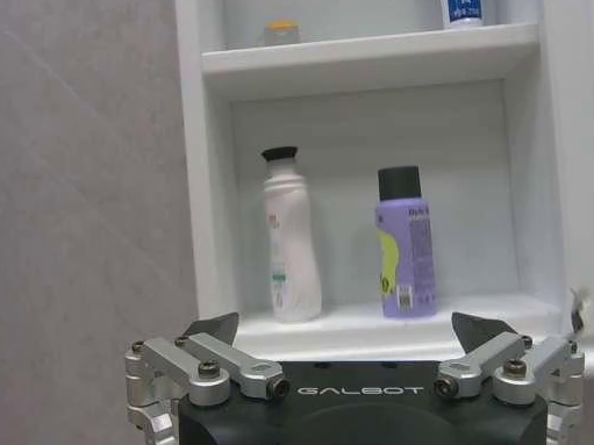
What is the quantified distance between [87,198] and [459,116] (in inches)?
15.18

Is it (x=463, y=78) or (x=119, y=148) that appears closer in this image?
(x=463, y=78)

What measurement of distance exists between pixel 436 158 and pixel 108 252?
0.346 metres

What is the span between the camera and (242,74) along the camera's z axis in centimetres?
36.9

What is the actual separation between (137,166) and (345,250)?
0.229m

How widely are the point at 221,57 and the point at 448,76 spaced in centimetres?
20.2

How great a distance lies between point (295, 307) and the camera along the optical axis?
37.9cm

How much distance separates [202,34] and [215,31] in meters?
0.044

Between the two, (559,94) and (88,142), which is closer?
(559,94)

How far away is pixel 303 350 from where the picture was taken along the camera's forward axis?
0.356 metres

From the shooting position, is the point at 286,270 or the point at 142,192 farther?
the point at 142,192

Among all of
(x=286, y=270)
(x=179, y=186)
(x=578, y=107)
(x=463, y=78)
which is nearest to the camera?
(x=578, y=107)

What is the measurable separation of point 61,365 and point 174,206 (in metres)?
0.207

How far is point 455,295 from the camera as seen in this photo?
437 millimetres

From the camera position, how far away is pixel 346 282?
448 mm

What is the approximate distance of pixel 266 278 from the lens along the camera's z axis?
0.452m

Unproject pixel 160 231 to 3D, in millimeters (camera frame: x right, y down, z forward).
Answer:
(-139, 9, 475)

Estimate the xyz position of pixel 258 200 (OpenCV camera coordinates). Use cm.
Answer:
(-3.8, -2.2, 45.5)

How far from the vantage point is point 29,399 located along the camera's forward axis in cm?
49.5

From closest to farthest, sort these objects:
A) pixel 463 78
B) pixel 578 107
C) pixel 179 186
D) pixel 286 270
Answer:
1. pixel 578 107
2. pixel 286 270
3. pixel 463 78
4. pixel 179 186

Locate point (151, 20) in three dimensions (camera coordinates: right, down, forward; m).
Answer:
(-0.149, -0.208, 0.471)

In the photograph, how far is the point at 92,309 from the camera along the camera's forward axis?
485 mm

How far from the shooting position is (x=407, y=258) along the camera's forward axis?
1.167ft
